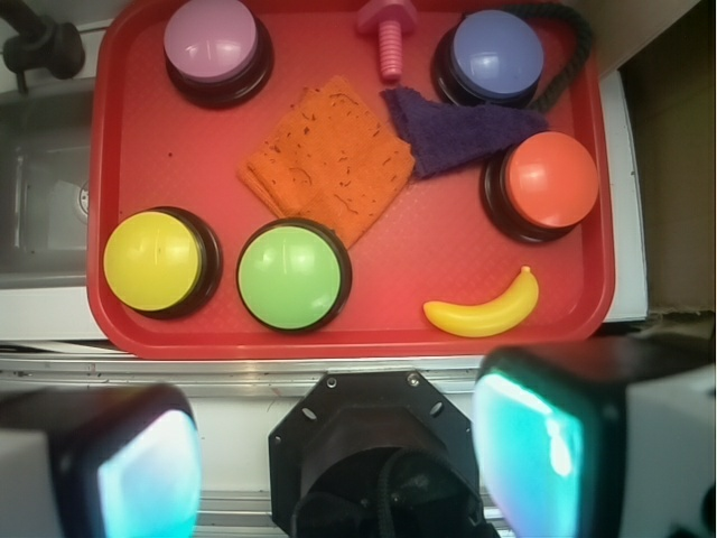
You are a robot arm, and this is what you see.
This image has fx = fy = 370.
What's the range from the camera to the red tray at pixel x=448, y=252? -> ~11.6 inches
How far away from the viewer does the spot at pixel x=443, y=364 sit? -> ~11.1 inches
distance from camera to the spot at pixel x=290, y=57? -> ~11.7 inches
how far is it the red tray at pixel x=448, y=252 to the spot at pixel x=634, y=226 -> ~6.7 inches
